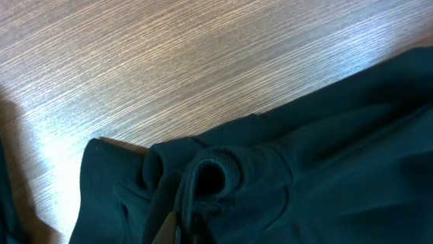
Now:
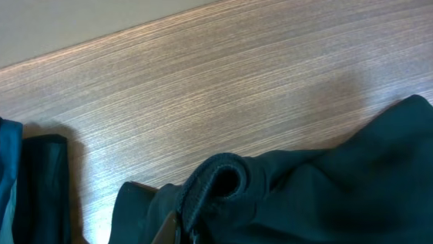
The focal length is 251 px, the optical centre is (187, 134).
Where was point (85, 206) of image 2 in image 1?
[32, 181]
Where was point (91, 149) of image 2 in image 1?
[26, 108]
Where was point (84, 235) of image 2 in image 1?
[38, 216]
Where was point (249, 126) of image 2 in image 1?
[229, 55]
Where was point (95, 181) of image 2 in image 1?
[40, 149]
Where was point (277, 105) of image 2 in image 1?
[265, 22]
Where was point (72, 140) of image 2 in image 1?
out of view
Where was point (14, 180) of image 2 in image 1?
out of view
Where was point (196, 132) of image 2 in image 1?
[161, 70]
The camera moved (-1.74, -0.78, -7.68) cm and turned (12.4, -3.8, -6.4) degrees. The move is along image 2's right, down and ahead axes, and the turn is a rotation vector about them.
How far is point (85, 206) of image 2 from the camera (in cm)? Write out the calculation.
Match in image 1: (32, 181)
Lens distortion: small
Corrected for the turn = (32, 181) rotated by (-12.4, 3.8, 6.4) degrees = (39, 220)
Shift in x = 39 - 85 = -46 px
Pixels from centre = 39 - 187 = -148 px
Depth = (focal length * move right - pixels from centre * move ahead) / shift = (251 * (-1.74) - (-148) * (-7.68)) / (-46) = (-436.74 - 1136.64) / (-46) = -1573.38 / (-46) = 34.2 cm
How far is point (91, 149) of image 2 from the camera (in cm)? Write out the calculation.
Match in image 1: (26, 108)
Lens distortion: small
Corrected for the turn = (26, 108) rotated by (-12.4, 3.8, 6.4) degrees = (50, 146)
Shift in x = 50 - 91 = -41 px
Pixels from centre = 50 - 187 = -137 px
Depth = (focal length * move right - pixels from centre * move ahead) / shift = (251 * (-1.74) - (-137) * (-7.68)) / (-41) = (-436.74 - 1052.16) / (-41) = -1488.9 / (-41) = 36.3 cm
